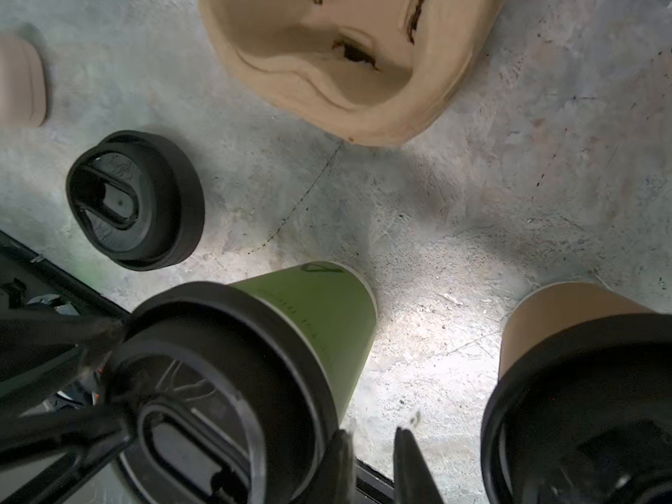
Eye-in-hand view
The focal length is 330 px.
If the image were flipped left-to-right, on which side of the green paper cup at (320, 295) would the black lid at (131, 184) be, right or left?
right
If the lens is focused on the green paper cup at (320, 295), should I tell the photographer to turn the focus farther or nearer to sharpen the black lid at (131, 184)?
farther
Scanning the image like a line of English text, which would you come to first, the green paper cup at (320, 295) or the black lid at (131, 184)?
the black lid
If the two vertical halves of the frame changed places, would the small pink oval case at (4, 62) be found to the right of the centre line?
yes
